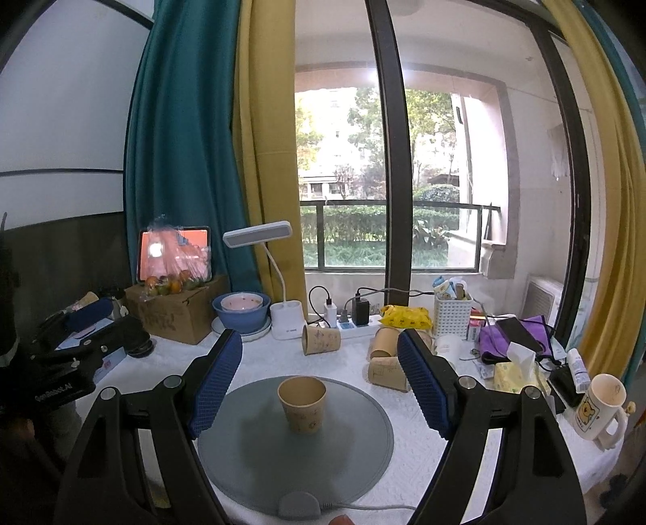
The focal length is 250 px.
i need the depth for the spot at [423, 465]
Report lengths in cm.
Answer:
24.0
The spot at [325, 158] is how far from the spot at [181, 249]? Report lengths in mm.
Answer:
1595
